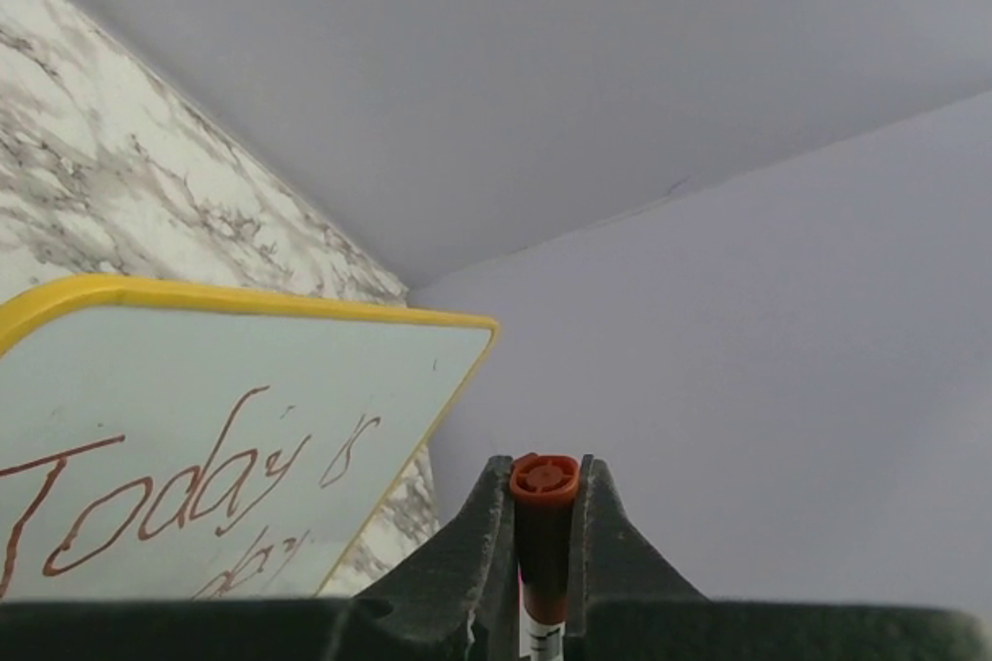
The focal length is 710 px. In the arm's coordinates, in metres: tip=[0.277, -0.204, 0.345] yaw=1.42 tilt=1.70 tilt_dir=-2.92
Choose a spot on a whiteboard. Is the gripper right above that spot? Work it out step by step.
Whiteboard: pixel (165, 433)
Spot straight below the gripper: left of the image
Gap right in the image ~ -0.016 m (measured parallel to the ground, though from here the point appears right of the landing spot)
Gap up in the image ~ 0.062 m
Image right, in the arm's axes = (cos(yaw), sin(yaw)) = (cos(1.42), sin(1.42)) = (0.150, 0.989)
Image up, in the arm's axes = (-sin(yaw), cos(yaw)) = (-0.989, 0.150)
Move = gap right * image right + gap up * image up = -0.016 * (0.150, 0.989) + 0.062 * (-0.989, 0.150) = (-0.064, -0.007) m
Target = tip + move = (0.277, -0.204) + (-0.064, -0.007) = (0.213, -0.211) m
Distance to move = sqrt((-0.064)**2 + (-0.007)**2) = 0.064 m
Lined up (within 0.02 m)? 0.064 >= 0.02, so no
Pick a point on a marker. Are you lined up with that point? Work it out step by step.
Marker: pixel (543, 482)
Spot straight below the gripper: left of the image
Gap right in the image ~ -0.011 m (measured parallel to the ground, though from here the point appears right of the landing spot)
Gap up in the image ~ -0.020 m
Image right, in the arm's axes = (cos(yaw), sin(yaw)) = (cos(1.42), sin(1.42)) = (0.150, 0.989)
Image up, in the arm's axes = (-sin(yaw), cos(yaw)) = (-0.989, 0.150)
Move = gap right * image right + gap up * image up = -0.011 * (0.150, 0.989) + (-0.020) * (-0.989, 0.150) = (0.018, -0.014) m
Target = tip + move = (0.277, -0.204) + (0.018, -0.014) = (0.295, -0.218) m
Distance to move = sqrt(0.018**2 + (-0.014)**2) = 0.023 m
Lined up (within 0.02 m)? 0.023 >= 0.02, so no
